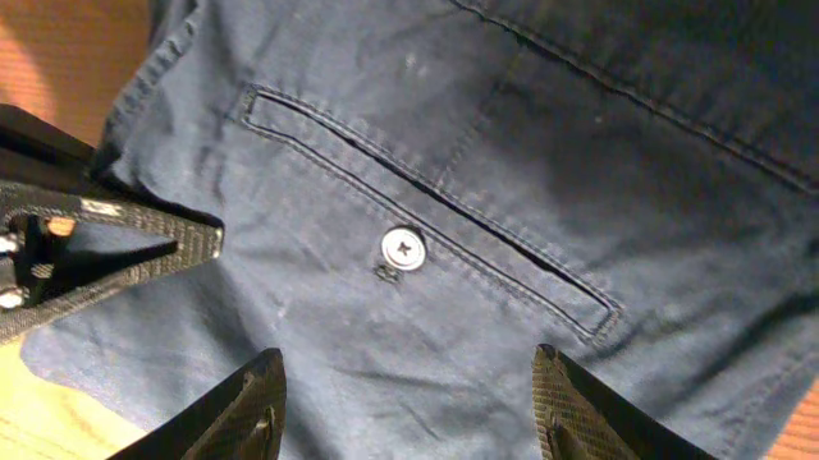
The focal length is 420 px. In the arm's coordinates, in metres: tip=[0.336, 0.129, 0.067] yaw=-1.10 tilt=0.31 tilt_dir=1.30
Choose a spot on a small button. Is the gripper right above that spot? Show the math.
Small button: at (403, 247)
Where the gripper would land: (447, 280)
Error right in the image ≈ -0.017 m
Error up in the image ≈ 0.012 m
Image right, in the arm's axes = (cos(yaw), sin(yaw)) = (cos(-1.10), sin(-1.10)) = (0.454, -0.891)
Image up, in the arm's axes = (-sin(yaw), cos(yaw)) = (0.891, 0.454)
Move = error right × image right + error up × image up = -0.017 × (0.454, -0.891) + 0.012 × (0.891, 0.454) = (0.003, 0.021) m
New position = tip + move = (0.336, 0.129) + (0.003, 0.021) = (0.339, 0.150) m
Distance to move = √(0.003² + 0.021²) = 0.021 m
Lined up (within 0.02 m)? 0.021 ≥ 0.02, so no
